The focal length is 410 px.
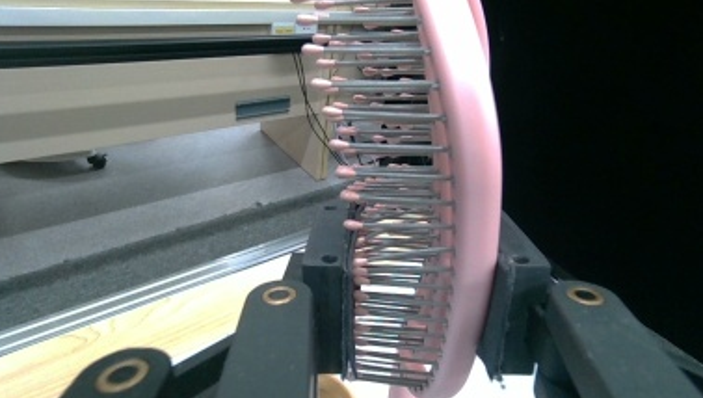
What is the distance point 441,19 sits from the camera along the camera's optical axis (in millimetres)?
71

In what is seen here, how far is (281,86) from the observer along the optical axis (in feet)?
4.931

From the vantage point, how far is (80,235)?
1.390 meters

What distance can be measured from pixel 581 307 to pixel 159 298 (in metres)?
1.333

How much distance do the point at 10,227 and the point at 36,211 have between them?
0.100 metres

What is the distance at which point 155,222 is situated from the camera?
1.483 metres

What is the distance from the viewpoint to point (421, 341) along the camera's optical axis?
0.089 metres

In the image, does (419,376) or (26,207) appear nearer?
(419,376)

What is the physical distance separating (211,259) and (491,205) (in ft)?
4.642

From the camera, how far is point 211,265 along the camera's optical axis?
1.354 meters

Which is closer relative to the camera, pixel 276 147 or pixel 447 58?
pixel 447 58

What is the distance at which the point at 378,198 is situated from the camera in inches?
3.41

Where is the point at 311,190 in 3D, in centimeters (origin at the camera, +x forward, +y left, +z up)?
(176.6, 17.2, 3.6)

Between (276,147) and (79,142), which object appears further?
(276,147)

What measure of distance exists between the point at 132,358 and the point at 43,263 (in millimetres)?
1538

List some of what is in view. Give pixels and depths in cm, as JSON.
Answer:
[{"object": "brush", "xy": [452, 188], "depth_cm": 7.6}]

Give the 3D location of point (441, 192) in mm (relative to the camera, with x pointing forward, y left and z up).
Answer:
(80, -18, 1)

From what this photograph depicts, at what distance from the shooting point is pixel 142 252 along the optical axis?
4.508 feet
